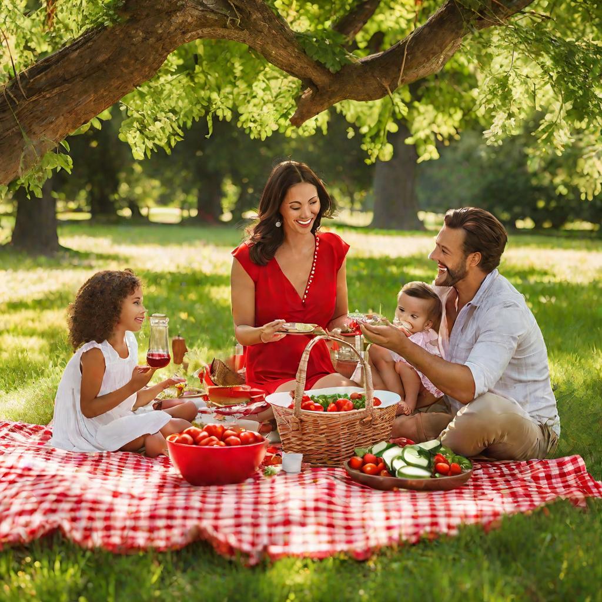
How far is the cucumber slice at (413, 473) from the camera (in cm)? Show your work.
Edge pixels: (396, 471), (431, 473)
Physical span ≈ 19.2 cm
Span in the image = √((431 − 396)² + (473 − 471)²) = 35 px
Focal length ≈ 820 px
Depth = focal length × physical span / span in the image = 820 × 19.2 / 35 = 449.8 cm
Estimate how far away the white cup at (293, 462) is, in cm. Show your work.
Edge pixels: (292, 452), (292, 473)
Physical span ≈ 12.7 cm
Span in the image = 473 − 452 = 21 px
Depth = focal length × physical span / span in the image = 820 × 12.7 / 21 = 495.9 cm
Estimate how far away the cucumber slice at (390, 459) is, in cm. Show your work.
Edge pixels: (391, 447), (391, 471)
Physical span ≈ 13.7 cm
Span in the image = 471 − 447 = 24 px
Depth = focal length × physical span / span in the image = 820 × 13.7 / 24 = 468.1 cm
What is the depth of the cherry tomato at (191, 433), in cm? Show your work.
Edge pixels: (181, 435), (202, 431)
Physical span ≈ 12.4 cm
Span in the image = √((202 − 181)² + (435 − 431)²) = 21 px
Depth = focal length × physical span / span in the image = 820 × 12.4 / 21 = 484.2 cm
